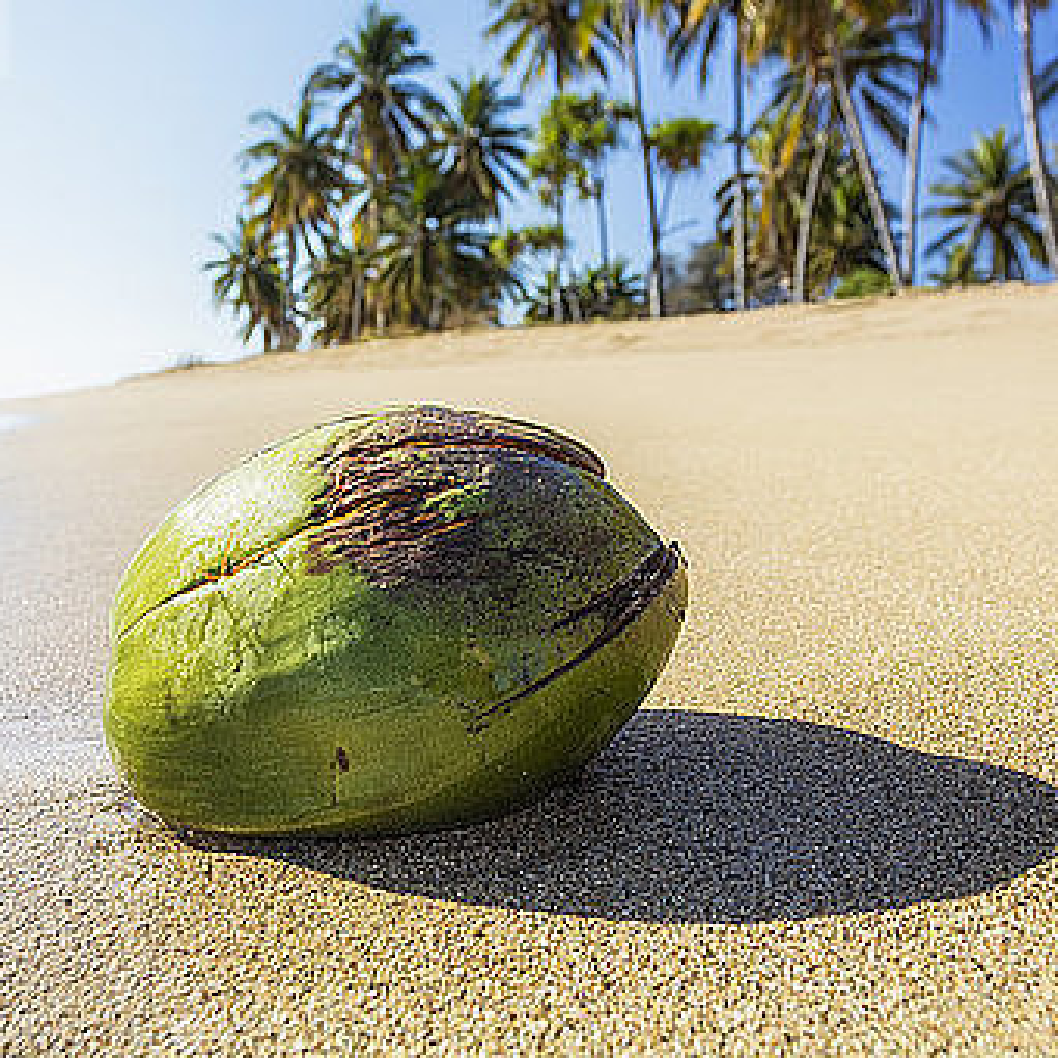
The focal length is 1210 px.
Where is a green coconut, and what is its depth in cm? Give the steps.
Position in the image: (387, 627)
Edge pixels: (107, 707), (673, 546)
Size in pixels = sqrt((673 - 107)^2 + (707 - 546)^2) = 588 px
Physical size ≈ 23.0 cm
Distance = focal length * physical size / size in pixels = 1210 * 23.0 / 588 = 47.3 cm
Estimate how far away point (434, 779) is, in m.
0.460
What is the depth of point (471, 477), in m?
0.490
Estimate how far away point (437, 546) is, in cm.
46.9
